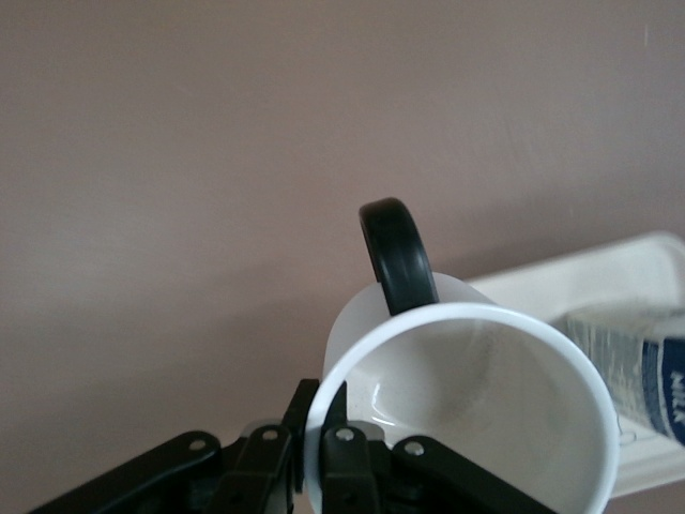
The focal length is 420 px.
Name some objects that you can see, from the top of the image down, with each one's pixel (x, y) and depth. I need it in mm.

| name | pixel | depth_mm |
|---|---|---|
| white tray | [651, 267] | 368 |
| milk carton | [638, 350] | 280 |

